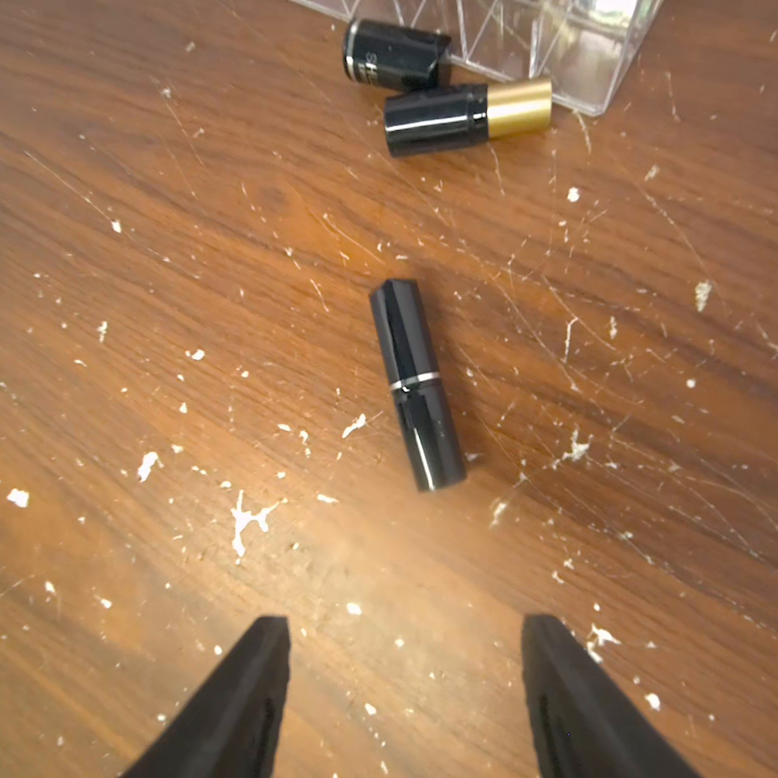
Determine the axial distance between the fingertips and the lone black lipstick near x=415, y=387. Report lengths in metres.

0.09 metres.

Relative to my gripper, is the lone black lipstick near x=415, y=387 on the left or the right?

Right.

